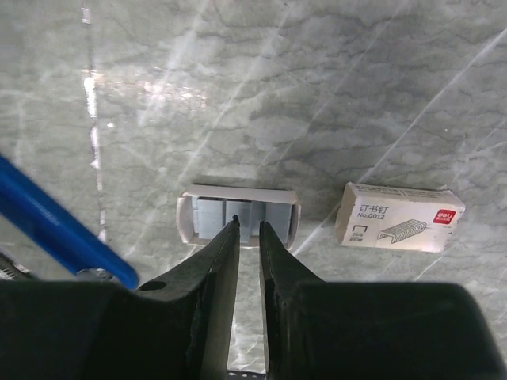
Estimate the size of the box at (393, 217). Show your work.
Actual span ≈ 5.6 cm
Edges: (338, 213), (457, 222)
Span in the image = √((457 − 338)² + (222 − 213)²) = 119 px
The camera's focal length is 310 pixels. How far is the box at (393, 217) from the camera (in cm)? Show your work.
Depth = focal length × actual span ÷ span in the image = 310 × 5.6 ÷ 119 = 14.6 cm
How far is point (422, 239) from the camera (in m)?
0.157
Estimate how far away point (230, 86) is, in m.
0.136
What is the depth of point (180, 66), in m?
0.131
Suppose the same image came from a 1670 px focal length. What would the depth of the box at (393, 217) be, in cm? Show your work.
Depth = focal length × actual span ÷ span in the image = 1670 × 5.6 ÷ 119 = 78.6 cm
